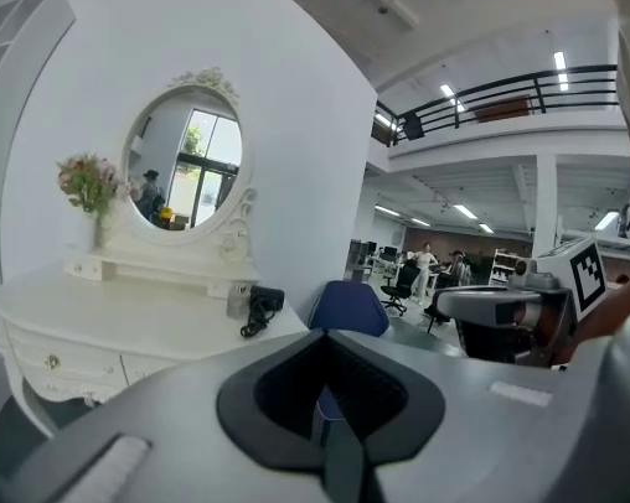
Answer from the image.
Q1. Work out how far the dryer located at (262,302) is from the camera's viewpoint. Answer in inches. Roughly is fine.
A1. approx. 22 in

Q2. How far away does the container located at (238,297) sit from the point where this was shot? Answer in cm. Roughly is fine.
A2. approx. 52 cm

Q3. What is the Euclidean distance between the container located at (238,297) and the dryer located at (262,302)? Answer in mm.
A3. approx. 75 mm

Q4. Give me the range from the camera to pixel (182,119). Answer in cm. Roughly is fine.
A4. approx. 56 cm

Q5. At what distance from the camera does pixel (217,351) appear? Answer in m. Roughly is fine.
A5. approx. 0.37 m

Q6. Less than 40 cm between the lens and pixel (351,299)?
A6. no

